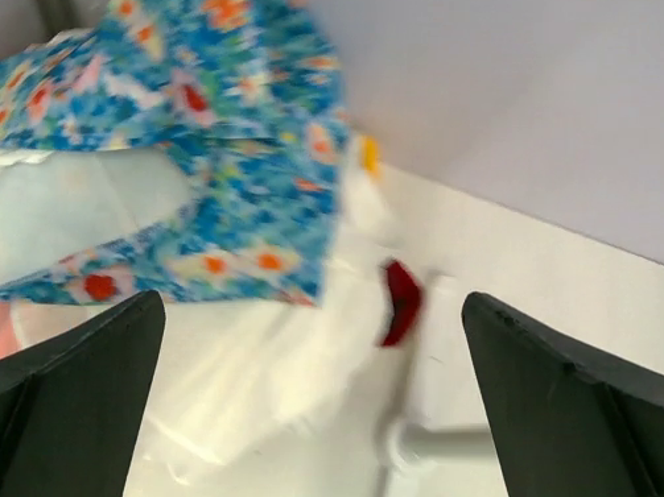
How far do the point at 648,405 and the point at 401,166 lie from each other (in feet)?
1.941

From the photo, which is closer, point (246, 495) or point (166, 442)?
point (166, 442)

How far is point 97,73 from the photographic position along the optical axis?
1.243ft

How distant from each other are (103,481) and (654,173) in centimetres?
61.0

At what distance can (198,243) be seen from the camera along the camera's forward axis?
371mm

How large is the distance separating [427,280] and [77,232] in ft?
1.268

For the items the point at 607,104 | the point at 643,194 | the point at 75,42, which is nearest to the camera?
the point at 75,42

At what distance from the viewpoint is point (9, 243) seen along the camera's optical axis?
362mm

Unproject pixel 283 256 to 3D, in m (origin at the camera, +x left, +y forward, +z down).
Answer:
(0.035, 0.373, 0.006)

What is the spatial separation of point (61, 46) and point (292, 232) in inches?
10.40

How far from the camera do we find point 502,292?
0.624 m

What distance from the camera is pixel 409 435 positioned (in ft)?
1.591

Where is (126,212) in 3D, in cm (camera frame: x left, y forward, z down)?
(14.4, 35.5, -2.5)

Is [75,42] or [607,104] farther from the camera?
[607,104]

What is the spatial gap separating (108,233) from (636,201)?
0.569m

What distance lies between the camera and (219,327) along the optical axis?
1.268ft

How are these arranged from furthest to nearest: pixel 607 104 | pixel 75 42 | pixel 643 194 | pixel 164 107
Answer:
1. pixel 643 194
2. pixel 607 104
3. pixel 75 42
4. pixel 164 107

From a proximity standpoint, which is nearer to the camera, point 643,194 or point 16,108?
point 16,108

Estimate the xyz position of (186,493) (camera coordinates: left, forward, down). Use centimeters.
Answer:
(13.0, 46.0, 22.0)

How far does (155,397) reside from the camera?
390mm

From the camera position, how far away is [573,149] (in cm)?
55.0

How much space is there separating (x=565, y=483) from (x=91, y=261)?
33.8 cm

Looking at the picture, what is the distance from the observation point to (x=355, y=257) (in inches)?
16.89
